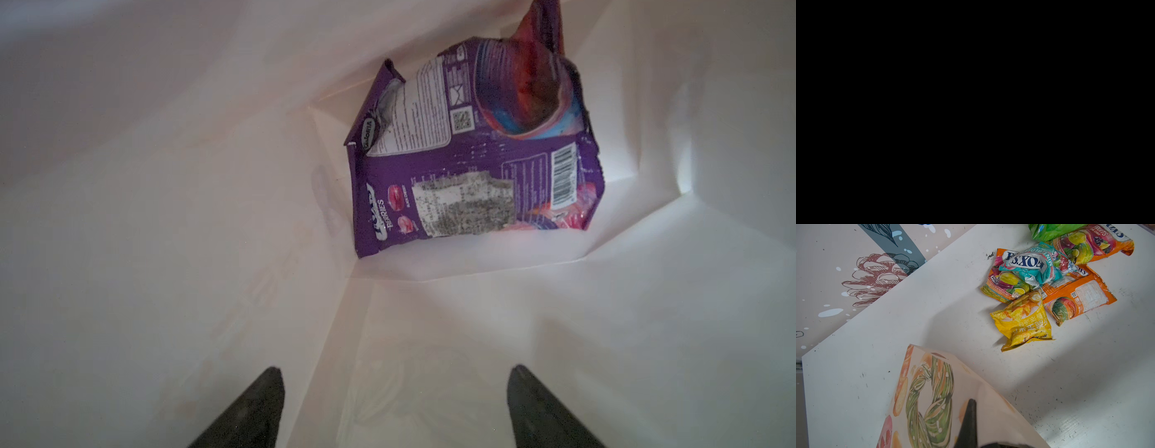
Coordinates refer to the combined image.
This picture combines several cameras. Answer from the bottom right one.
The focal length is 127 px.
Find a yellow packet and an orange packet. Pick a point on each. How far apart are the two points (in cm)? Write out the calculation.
Yellow packet: at (1023, 323), depth ≈ 29.4 cm
Orange packet: at (1077, 299), depth ≈ 27.9 cm
Difference across the image ≈ 12.4 cm
Depth difference = 29.4 − 27.9 = 1.5 cm
Straight-line distance = √(difference across the image² + depth difference²) = √(12.4² + 1.5²) = 12.5 cm
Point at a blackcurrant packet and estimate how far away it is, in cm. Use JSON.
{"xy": [1003, 284], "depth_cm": 32.8}
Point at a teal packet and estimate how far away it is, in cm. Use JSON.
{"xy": [1028, 268], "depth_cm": 28.7}
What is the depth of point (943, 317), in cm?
38.9
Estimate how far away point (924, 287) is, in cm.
43.2
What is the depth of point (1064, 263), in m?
0.274
